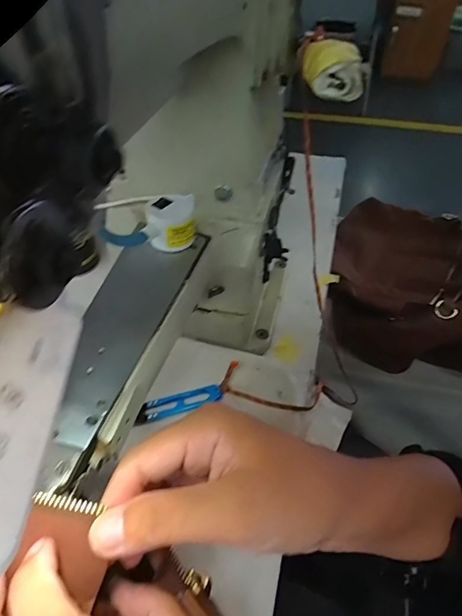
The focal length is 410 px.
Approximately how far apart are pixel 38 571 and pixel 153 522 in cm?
4.6

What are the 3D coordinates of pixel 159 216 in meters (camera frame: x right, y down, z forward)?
(-0.054, -0.069, 0.310)

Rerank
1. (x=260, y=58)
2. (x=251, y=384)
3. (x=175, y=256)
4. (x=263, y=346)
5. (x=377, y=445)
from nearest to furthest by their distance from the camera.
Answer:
(x=260, y=58) < (x=175, y=256) < (x=251, y=384) < (x=263, y=346) < (x=377, y=445)

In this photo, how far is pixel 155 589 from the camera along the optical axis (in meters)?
0.202

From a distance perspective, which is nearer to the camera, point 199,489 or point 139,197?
point 199,489

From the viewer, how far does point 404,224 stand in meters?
0.796

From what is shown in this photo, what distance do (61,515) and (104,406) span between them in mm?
61

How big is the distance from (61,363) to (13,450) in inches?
1.14

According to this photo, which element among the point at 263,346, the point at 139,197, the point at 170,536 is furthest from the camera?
the point at 263,346

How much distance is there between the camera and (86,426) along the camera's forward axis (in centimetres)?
22.3

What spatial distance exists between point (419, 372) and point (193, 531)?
1.978ft

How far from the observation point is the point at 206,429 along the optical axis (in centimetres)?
20.9

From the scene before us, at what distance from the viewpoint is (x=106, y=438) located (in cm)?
22.9

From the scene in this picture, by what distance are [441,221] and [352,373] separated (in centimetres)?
35.2

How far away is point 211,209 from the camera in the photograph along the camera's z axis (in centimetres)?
35.7

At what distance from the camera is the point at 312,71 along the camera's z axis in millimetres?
270

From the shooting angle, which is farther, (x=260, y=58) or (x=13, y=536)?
(x=260, y=58)

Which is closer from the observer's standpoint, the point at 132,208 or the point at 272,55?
the point at 272,55

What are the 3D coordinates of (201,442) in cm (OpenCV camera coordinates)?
(-1.5, 6.8, 20.7)

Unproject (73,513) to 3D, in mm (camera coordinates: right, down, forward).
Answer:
(-73, 95, 190)

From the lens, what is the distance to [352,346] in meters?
0.690

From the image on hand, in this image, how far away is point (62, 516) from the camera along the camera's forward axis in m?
0.188

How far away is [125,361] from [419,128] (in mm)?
2822
